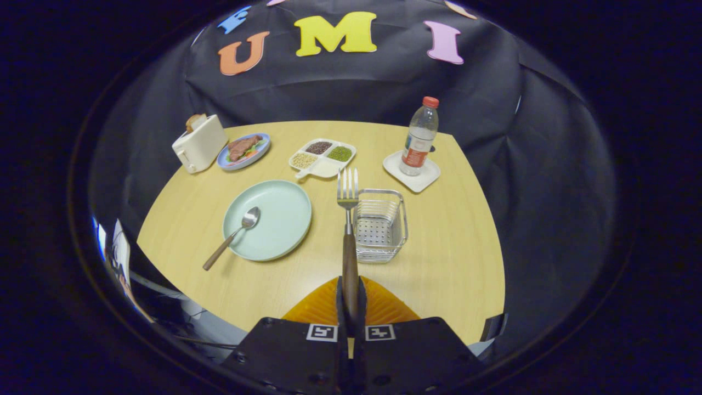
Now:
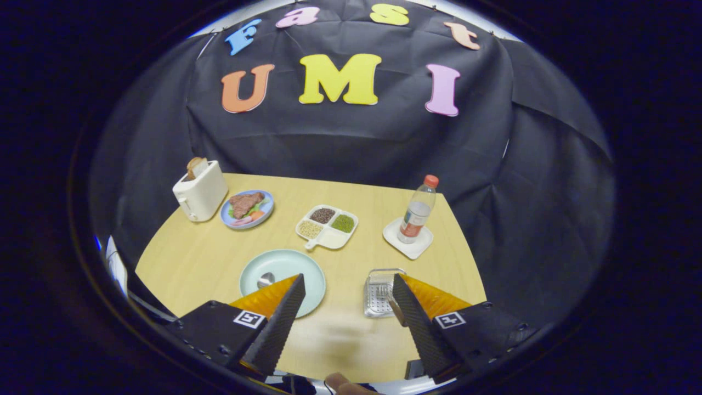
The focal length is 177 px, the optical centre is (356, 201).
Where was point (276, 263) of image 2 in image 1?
[264, 196]
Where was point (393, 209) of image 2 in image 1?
[396, 143]
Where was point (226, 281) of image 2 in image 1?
[214, 224]
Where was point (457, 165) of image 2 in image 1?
[466, 112]
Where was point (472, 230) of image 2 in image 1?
[485, 184]
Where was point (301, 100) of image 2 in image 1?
[299, 53]
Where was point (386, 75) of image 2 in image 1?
[383, 28]
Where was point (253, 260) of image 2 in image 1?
[240, 196]
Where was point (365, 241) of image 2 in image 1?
[363, 172]
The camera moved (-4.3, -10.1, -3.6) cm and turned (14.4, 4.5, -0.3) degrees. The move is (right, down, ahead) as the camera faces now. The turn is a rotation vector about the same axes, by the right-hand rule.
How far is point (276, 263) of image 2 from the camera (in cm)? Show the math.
Same point in image 1: (264, 196)
Lens distortion: too large to triangulate
Estimated depth ≈ 38.1 cm
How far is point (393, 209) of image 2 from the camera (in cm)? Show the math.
Same point in image 1: (396, 143)
Lens distortion: too large to triangulate
Estimated depth ≈ 60.2 cm
